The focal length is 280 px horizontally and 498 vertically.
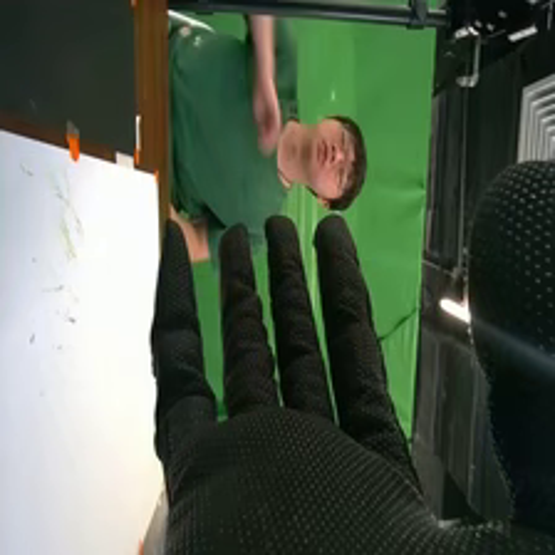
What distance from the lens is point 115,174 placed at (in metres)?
0.317

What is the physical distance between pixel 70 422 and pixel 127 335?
0.348 feet

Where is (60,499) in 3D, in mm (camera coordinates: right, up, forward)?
(-187, -107, 237)

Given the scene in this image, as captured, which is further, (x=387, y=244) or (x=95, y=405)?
(x=387, y=244)

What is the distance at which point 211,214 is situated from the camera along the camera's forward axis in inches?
38.17

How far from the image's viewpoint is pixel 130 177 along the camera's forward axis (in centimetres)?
35.1

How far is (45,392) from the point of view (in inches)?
8.66

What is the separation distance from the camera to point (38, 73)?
0.685 ft

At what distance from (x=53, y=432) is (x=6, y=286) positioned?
8.1 cm

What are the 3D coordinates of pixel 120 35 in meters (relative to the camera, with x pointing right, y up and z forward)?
(-0.186, 0.157, 0.323)

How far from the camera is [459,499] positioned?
230.8 centimetres

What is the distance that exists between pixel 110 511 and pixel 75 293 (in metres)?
0.152

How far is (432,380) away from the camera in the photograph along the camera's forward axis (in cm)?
264.7

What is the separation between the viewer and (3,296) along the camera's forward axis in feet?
0.601

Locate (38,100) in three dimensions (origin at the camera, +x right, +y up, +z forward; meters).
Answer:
(-0.181, 0.074, 0.208)

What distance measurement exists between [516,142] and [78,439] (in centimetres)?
256.7

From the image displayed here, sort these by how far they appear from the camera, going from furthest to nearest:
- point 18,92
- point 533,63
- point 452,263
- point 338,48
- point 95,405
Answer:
1. point 452,263
2. point 533,63
3. point 338,48
4. point 95,405
5. point 18,92

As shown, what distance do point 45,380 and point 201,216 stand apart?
77.2 centimetres

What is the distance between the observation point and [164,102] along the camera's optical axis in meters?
0.471

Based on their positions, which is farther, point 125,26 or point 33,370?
point 125,26

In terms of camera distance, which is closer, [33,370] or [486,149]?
[33,370]

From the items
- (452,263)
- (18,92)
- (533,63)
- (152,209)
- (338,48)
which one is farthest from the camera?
(452,263)

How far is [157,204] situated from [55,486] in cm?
26.6
